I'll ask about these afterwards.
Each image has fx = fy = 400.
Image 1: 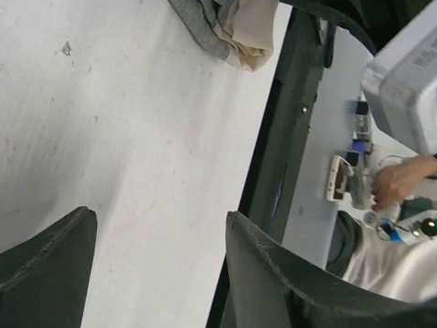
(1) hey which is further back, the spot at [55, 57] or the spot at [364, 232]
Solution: The spot at [364, 232] is more distant.
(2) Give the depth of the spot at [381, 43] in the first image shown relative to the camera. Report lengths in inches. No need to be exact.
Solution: About 8 in from the camera.
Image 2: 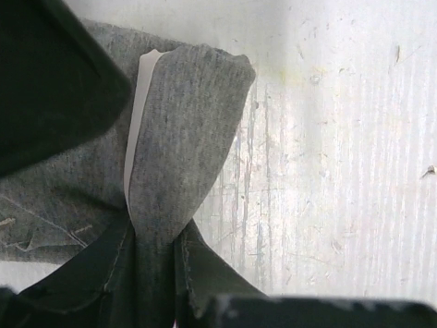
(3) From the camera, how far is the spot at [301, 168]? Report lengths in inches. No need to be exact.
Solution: It's 6 in away.
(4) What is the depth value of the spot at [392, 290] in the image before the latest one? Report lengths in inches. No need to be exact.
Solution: Estimated at 44 in.
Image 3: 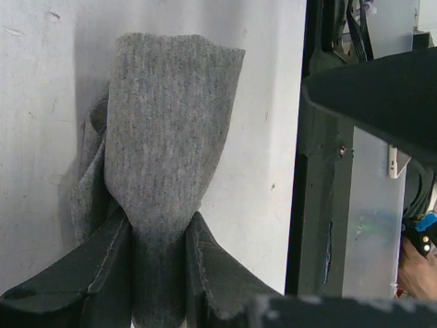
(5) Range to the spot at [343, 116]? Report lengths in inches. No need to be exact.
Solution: 7 in, roughly.
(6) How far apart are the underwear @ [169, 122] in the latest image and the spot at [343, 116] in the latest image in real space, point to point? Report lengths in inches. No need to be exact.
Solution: Approximately 4 in.
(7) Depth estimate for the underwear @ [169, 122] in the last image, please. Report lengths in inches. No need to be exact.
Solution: Around 5 in.
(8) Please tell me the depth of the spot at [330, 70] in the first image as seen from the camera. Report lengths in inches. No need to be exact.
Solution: Roughly 23 in.
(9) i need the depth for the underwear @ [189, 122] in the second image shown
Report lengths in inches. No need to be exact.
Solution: I'd say 4 in.
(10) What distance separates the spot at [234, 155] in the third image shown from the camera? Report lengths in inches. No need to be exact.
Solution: I'd estimate 9 in.
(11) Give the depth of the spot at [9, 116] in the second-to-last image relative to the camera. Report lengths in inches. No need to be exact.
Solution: Looks like 2 in.
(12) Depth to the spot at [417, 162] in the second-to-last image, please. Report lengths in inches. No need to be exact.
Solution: Estimated at 7 in.
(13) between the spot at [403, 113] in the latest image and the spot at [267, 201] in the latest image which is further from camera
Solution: The spot at [267, 201] in the latest image, I'd say.
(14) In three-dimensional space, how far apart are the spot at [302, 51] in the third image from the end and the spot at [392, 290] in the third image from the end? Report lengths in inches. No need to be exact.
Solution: Close to 35 in.
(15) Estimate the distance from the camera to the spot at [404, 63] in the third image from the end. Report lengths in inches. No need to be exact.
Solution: Approximately 5 in.
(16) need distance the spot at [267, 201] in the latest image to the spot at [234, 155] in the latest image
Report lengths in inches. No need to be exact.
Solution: 2 in or so.
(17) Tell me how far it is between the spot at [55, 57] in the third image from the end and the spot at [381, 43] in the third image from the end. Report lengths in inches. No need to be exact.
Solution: I'd say 6 in.
